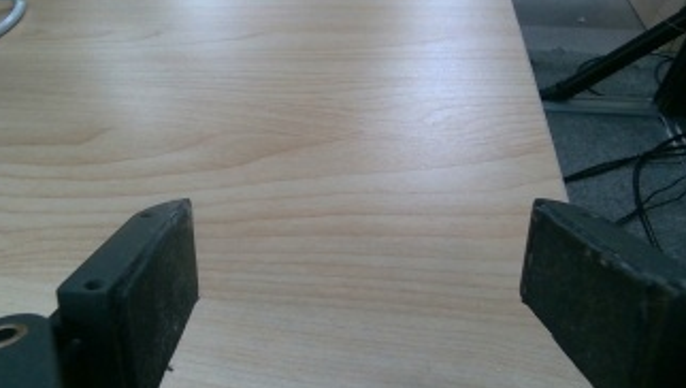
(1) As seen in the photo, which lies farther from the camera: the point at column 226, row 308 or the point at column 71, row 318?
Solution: point at column 226, row 308
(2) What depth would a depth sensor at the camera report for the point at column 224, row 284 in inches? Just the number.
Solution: 6.1
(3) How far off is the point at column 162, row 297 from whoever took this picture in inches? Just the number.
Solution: 3.2
